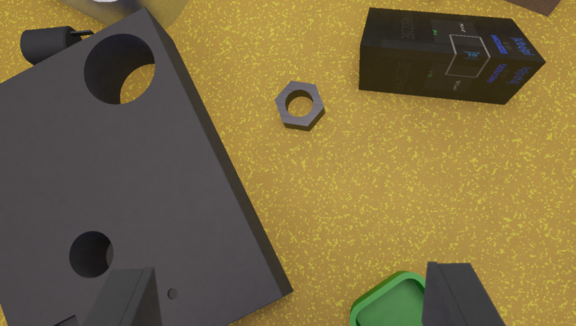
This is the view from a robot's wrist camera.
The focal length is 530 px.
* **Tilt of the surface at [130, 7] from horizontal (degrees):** 90
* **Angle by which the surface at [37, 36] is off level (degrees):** 8
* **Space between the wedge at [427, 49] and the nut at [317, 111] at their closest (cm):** 3.0
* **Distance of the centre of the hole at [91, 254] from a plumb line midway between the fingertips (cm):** 15.4
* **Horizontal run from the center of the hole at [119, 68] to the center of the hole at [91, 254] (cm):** 12.6
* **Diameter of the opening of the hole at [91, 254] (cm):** 3.0
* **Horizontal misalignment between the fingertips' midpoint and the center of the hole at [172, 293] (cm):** 9.9
